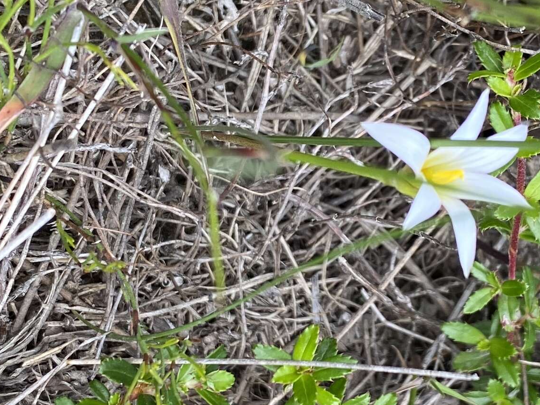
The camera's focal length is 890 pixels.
How much is the width of the white star-shaped flower? No need to be exact. Tell me briefly.
Probably around 34 mm.
What would you say the width of the white petal at (481, 154) is? No need to be exact. Tell me briefly.
Roughly 6 mm.
